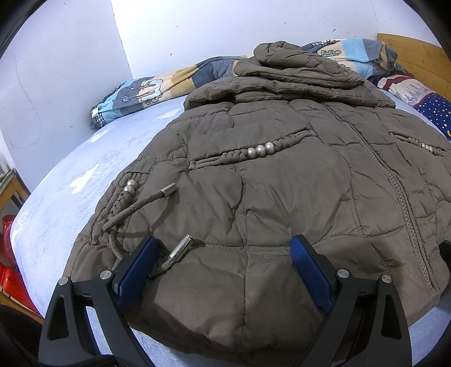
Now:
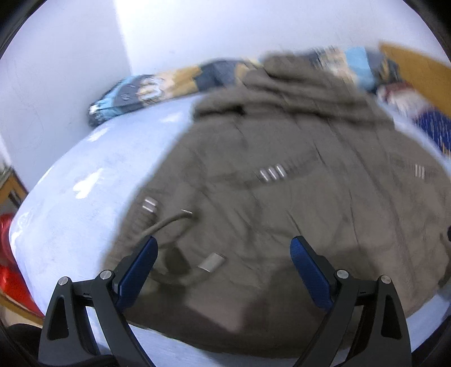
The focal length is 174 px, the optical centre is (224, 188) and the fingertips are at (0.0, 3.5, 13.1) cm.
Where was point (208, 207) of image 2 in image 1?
[188, 187]
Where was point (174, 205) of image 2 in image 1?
[154, 186]
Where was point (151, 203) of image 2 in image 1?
[130, 184]
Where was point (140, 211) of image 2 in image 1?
[121, 194]
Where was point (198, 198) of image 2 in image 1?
[179, 179]
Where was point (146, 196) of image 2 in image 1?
[129, 179]
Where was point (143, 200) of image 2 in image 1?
[125, 183]
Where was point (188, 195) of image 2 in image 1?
[169, 176]
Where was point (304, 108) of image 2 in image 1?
[297, 89]
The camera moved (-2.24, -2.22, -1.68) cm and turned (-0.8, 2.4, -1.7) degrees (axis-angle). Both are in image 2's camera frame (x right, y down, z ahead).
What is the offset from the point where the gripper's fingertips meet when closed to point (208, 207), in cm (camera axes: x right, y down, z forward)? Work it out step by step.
Same point in image 1: (188, 187)
Lens distortion: small
Corrected for the turn = (188, 187) rotated by (0.8, -2.4, 1.7) degrees = (180, 183)
Shift in x = 180 - 208 = -28 px
Pixels from centre = 180 - 224 = -44 px
Depth = (focal length × move right - pixels from centre × move ahead) / shift = (174 × (-2.24) - (-44) × (-1.68)) / (-28) = (-389.76 - 73.92) / (-28) = -463.68 / (-28) = 16.6 cm
Right of the camera = (x - centre x) × depth / focal length = (208 - 224) × 16.6 / 174 = -1.5 cm
Down from the camera = (y - centre y) × depth / focal length = (207 - 188) × 16.6 / 174 = 1.8 cm
Offset = (right, down, depth) - fingertips = (-1.5, 1.8, 16.6) - (0.0, 3.5, 13.1) = (-1.5, -1.7, 3.5) cm
Is that point where the fingertips would close? no
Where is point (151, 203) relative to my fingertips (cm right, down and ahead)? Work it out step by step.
Same point in image 1: (130, 184)
Lens distortion: too large to triangulate
Depth ≈ 16.4 cm
Right of the camera ≈ -7.4 cm
Down from the camera ≈ 1.4 cm
Offset = (right, down, depth) - fingertips = (-7.4, 1.4, 16.4) - (0.0, 3.5, 13.1) = (-7.4, -2.1, 3.3) cm
Is that point where the fingertips would close? no
